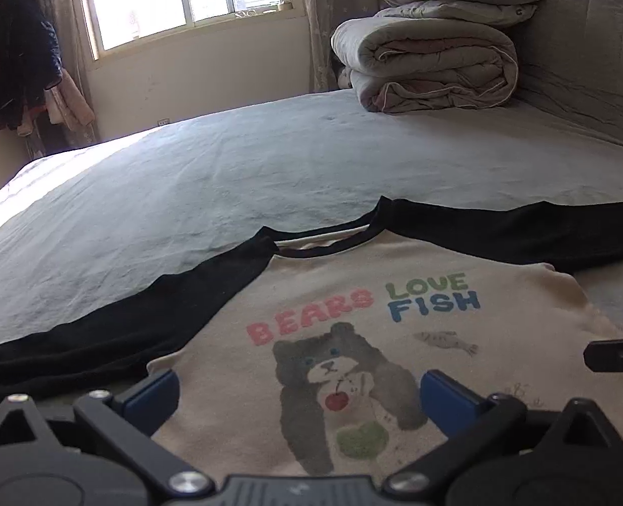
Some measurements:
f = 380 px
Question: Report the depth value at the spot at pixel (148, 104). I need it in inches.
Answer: 89.0 inches from the camera.

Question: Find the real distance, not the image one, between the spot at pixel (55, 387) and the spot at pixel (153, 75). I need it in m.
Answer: About 2.474 metres apart.

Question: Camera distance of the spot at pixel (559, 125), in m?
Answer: The camera is 0.757 metres from the spot at pixel (559, 125).

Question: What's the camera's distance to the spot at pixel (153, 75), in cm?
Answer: Close to 218.2 centimetres.

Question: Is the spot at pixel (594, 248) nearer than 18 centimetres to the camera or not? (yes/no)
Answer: no

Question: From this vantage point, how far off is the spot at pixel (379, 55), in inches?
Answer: It's about 36.3 inches away.

